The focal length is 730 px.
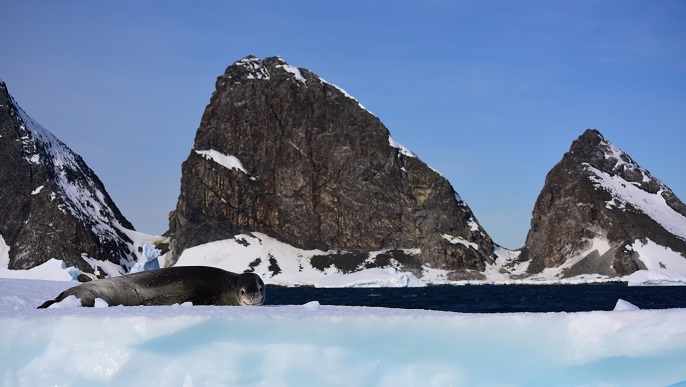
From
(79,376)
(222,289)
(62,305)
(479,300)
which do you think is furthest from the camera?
(479,300)

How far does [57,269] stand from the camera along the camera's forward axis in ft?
150

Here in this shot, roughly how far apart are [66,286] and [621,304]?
1405 centimetres

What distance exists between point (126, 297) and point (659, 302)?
50605 millimetres

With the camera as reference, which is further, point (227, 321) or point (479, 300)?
point (479, 300)

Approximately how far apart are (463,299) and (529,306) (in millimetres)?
14152

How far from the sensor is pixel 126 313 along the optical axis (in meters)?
8.98

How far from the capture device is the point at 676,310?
909 cm

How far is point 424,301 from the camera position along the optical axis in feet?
192

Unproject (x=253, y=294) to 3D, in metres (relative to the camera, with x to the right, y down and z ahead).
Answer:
(-1.84, 2.08, 14.94)

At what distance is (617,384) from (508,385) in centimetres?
129

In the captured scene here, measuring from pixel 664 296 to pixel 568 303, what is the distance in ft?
74.2

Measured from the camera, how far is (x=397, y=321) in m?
8.80

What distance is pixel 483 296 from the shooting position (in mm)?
71312

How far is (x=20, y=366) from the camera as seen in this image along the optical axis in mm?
8352

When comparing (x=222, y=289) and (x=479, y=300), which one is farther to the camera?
(x=479, y=300)

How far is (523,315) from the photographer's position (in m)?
9.02

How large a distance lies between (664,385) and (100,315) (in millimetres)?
6768

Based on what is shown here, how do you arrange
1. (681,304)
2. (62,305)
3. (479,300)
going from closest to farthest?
(62,305)
(681,304)
(479,300)

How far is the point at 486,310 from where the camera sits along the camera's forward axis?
4169 centimetres

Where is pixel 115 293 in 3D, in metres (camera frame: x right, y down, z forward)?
(-4.66, 2.05, 14.88)

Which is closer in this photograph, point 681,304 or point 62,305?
point 62,305

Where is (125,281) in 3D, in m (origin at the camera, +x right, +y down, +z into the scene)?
(-4.58, 1.85, 15.29)
